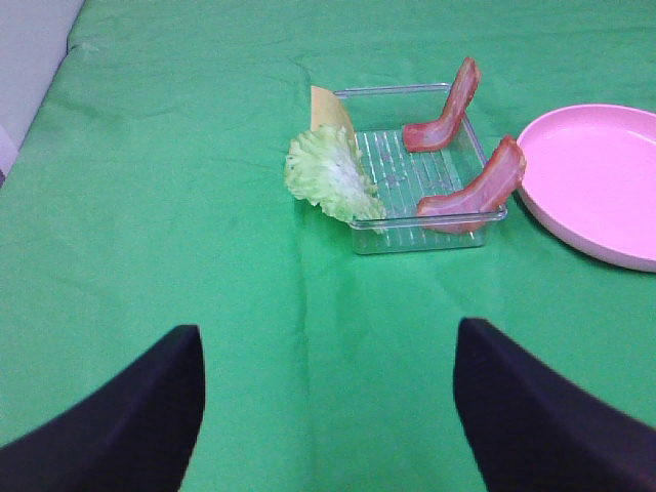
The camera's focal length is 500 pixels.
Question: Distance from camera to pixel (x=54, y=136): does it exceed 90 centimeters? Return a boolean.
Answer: false

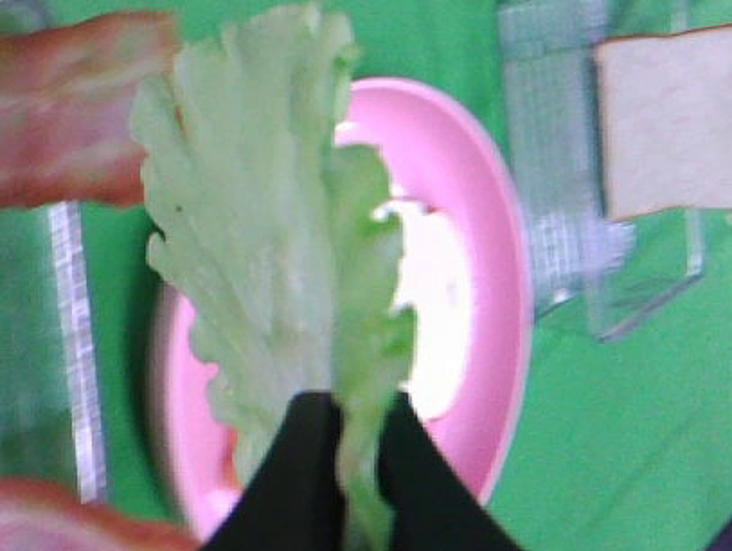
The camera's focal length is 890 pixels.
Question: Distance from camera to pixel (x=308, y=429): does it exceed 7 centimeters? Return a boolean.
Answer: true

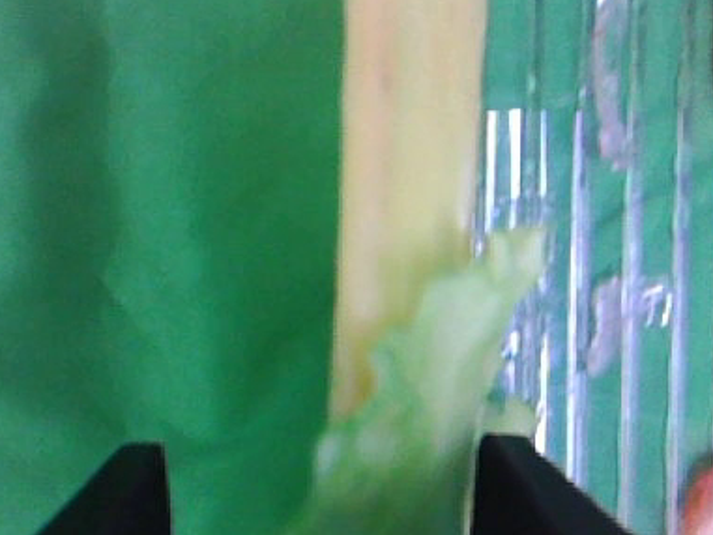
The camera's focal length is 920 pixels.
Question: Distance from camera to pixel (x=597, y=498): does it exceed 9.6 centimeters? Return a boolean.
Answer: true

